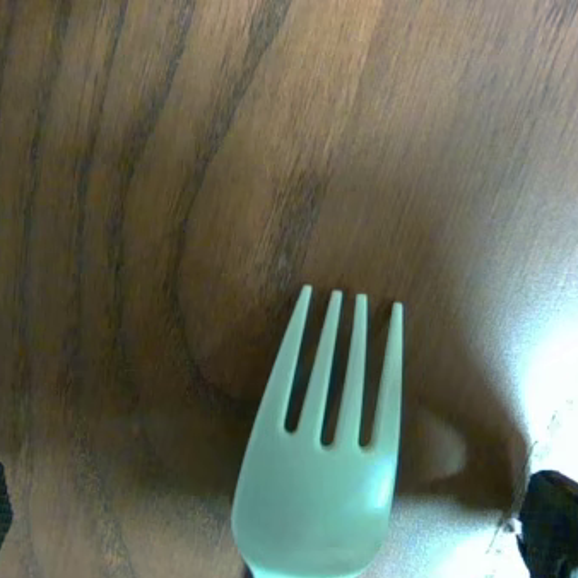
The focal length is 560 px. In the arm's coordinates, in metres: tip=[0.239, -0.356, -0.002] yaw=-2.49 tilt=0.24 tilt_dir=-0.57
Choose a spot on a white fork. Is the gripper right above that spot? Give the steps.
White fork: at (317, 488)
Going straight down, the gripper lands at: (258, 509)
Error right in the picture ≈ 0.010 m
Error up in the picture ≈ 0.008 m
Picture right, in the arm's axes = (cos(yaw), sin(yaw)) = (cos(-2.49), sin(-2.49)) = (-0.795, -0.606)
Picture up, in the arm's axes = (-sin(yaw), cos(yaw)) = (0.606, -0.795)
Move = error right · picture right + error up · picture up = 0.010 · (-0.795, -0.606) + 0.008 · (0.606, -0.795) = (-0.003, -0.012) m
New position = tip + move = (0.239, -0.356) + (-0.003, -0.012) = (0.236, -0.368) m
Length of the move = √((-0.003)² + (-0.012)²) = 0.012 m
Lined up (within 0.02 m)? 0.012 < 0.02, so yes
